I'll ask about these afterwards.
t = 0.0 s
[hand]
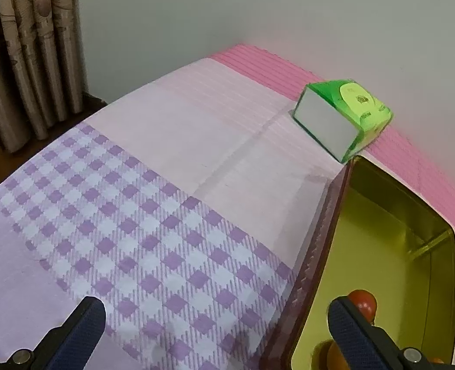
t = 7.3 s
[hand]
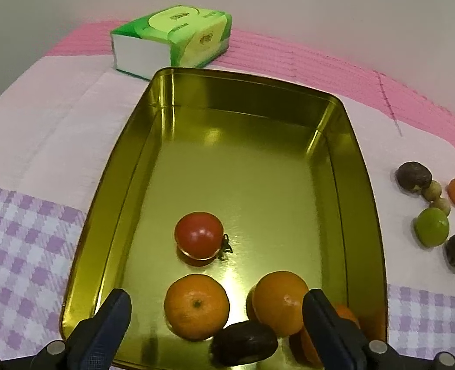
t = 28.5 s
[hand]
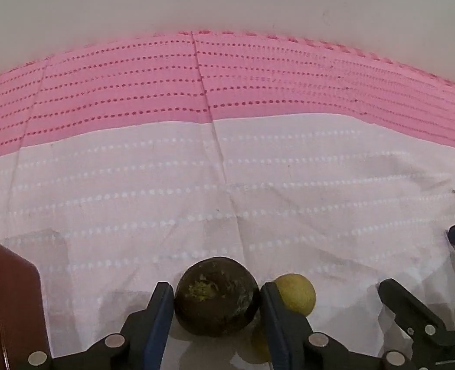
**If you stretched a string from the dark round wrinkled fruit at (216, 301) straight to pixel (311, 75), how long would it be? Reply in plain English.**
Straight line: 24.0 cm.

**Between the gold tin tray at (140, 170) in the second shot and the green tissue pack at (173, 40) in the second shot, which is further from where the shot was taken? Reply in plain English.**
The green tissue pack is further away.

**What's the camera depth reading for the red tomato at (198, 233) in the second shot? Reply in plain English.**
Close to 16.1 cm.

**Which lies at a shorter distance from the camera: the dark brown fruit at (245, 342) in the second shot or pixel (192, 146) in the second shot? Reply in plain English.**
Pretty sure it's the dark brown fruit at (245, 342) in the second shot.

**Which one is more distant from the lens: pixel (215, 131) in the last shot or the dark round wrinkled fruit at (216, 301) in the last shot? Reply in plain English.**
That's pixel (215, 131) in the last shot.

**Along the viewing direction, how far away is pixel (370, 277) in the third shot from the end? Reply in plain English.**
Roughly 23.3 cm.

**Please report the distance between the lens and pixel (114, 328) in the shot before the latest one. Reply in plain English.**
Looks like 8.2 cm.

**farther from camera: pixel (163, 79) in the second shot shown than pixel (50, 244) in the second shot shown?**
yes

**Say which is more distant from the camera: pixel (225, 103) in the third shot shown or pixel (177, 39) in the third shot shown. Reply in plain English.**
My answer is pixel (177, 39) in the third shot shown.

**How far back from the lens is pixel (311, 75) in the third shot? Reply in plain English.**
Maybe 25.3 cm.

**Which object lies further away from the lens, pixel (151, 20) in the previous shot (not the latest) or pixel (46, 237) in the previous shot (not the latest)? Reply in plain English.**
My answer is pixel (151, 20) in the previous shot (not the latest).

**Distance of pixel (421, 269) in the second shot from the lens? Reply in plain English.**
I'd say 19.2 cm.

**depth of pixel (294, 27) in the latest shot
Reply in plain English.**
Estimated at 27.9 cm.

